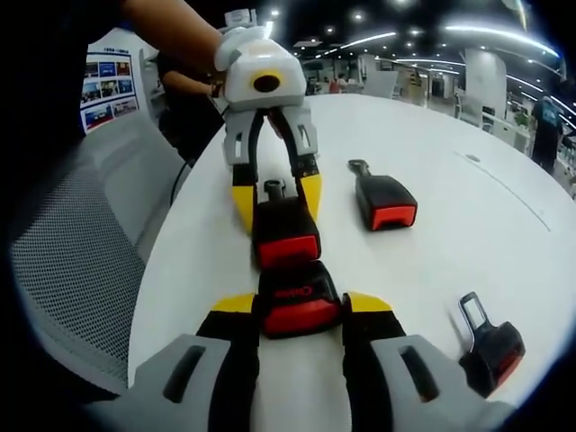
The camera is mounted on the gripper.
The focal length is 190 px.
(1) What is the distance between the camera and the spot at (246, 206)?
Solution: 0.183 meters
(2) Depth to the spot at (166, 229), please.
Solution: 0.229 meters
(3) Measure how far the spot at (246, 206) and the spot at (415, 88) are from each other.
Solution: 5.643 meters
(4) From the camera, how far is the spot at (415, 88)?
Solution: 3.402 meters
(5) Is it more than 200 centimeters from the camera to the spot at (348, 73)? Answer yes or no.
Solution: yes
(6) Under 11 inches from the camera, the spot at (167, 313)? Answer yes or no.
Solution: yes
